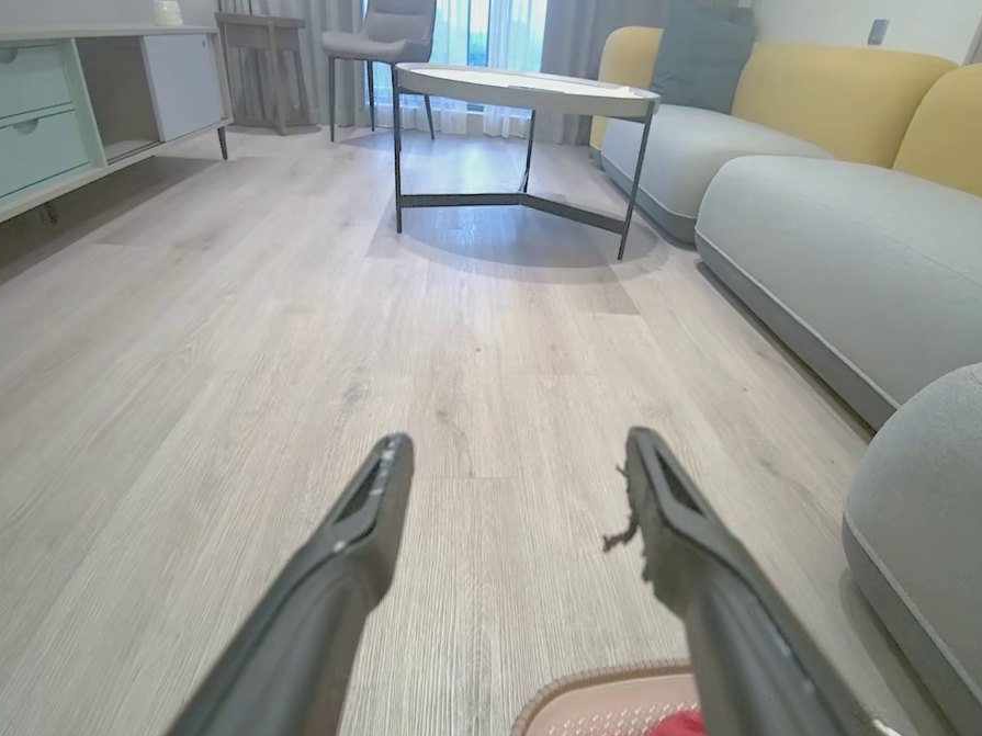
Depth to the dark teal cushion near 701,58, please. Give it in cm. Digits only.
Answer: 263.6
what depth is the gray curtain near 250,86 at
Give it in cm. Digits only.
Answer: 302.5
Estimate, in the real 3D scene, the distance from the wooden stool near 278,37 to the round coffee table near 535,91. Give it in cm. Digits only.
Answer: 228.7
